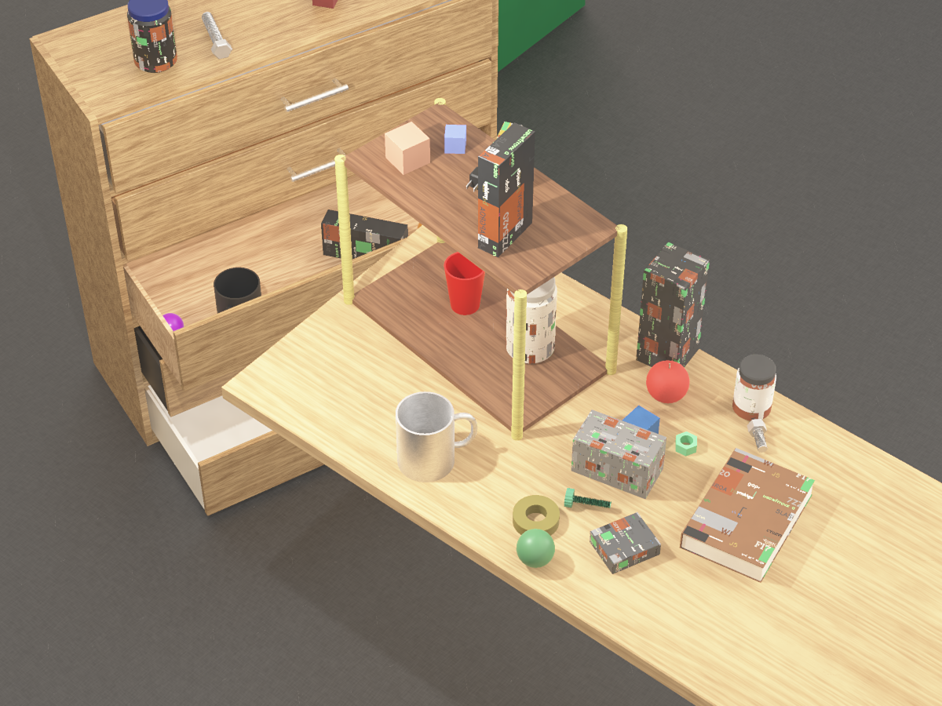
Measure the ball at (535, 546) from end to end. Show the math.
True span ~ 5.5 cm
Endpoints: (535, 529), (535, 567)
Apparent span = 567 - 529 = 38 px
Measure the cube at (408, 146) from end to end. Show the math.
True span ~ 7.4 cm
Endpoints: (386, 157), (429, 138)
Apparent span = sqrt((429 - 386)**2 + (157 - 138)**2) = 47 px
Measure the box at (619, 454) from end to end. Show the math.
True span ~ 14.4 cm
Endpoints: (574, 437), (662, 470)
Apparent span = sqrt((662 - 574)**2 + (470 - 437)**2) = 94 px
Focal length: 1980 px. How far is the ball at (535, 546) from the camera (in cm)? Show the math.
Depth = focal length * true span / apparent span = 1980 * 5.5 / 38 = 286.6 cm
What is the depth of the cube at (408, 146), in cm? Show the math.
Depth = focal length * true span / apparent span = 1980 * 7.4 / 47 = 311.7 cm
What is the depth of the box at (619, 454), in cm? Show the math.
Depth = focal length * true span / apparent span = 1980 * 14.4 / 94 = 303.3 cm
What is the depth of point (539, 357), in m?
3.156
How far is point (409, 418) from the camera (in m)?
3.020
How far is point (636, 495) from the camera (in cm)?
299.1
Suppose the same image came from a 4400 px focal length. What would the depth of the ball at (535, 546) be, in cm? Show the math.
Depth = focal length * true span / apparent span = 4400 * 5.5 / 38 = 636.8 cm
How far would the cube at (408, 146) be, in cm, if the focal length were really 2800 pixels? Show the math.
Depth = focal length * true span / apparent span = 2800 * 7.4 / 47 = 440.9 cm
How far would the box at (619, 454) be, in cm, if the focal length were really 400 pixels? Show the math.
Depth = focal length * true span / apparent span = 400 * 14.4 / 94 = 61.3 cm
